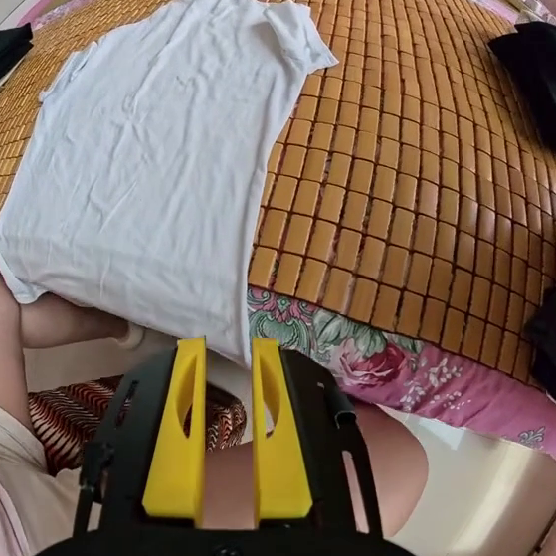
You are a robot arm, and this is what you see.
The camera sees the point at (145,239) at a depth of 27.8 cm.
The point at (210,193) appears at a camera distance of 27.8 cm.
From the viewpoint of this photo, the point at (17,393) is 26.3 cm away.
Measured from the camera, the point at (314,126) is 29.4 cm away.
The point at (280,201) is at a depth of 27.3 cm.
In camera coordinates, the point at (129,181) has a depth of 29.8 cm.
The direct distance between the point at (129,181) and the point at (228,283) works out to 17.9 cm.
